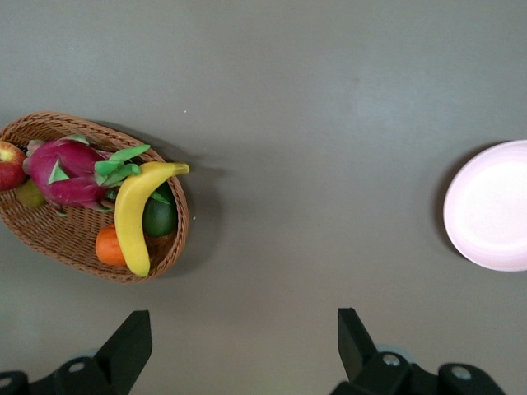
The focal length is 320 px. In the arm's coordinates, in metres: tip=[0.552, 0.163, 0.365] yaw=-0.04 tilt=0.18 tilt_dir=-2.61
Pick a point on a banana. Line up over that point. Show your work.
Banana: pixel (136, 213)
Where the gripper would land: (290, 188)
Gap right in the image ≈ -0.208 m
Gap up in the image ≈ -0.019 m
Image right, in the arm's axes = (cos(yaw), sin(yaw)) = (cos(-0.04), sin(-0.04)) = (0.999, -0.040)
Image up, in the arm's axes = (-sin(yaw), cos(yaw)) = (0.040, 0.999)
Move = gap right · image right + gap up · image up = -0.208 · (0.999, -0.040) + (-0.019) · (0.040, 0.999) = (-0.209, -0.011) m
Target = tip + move = (0.552, 0.163) + (-0.209, -0.011) = (0.343, 0.152) m
Length of the move = √((-0.209)² + (-0.011)²) = 0.209 m
Already lined up (within 0.02 m)? 0.209 ≥ 0.02, so no
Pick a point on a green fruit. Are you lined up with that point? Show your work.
Green fruit: pixel (158, 216)
Where the gripper would land: (290, 188)
Gap right in the image ≈ -0.191 m
Gap up in the image ≈ -0.032 m
Image right, in the arm's axes = (cos(yaw), sin(yaw)) = (cos(-0.04), sin(-0.04)) = (0.999, -0.040)
Image up, in the arm's axes = (-sin(yaw), cos(yaw)) = (0.040, 0.999)
Move = gap right · image right + gap up · image up = -0.191 · (0.999, -0.040) + (-0.032) · (0.040, 0.999) = (-0.192, -0.024) m
Target = tip + move = (0.552, 0.163) + (-0.192, -0.024) = (0.360, 0.139) m
Length of the move = √((-0.192)² + (-0.024)²) = 0.193 m
Lined up (within 0.02 m)? 0.193 ≥ 0.02, so no
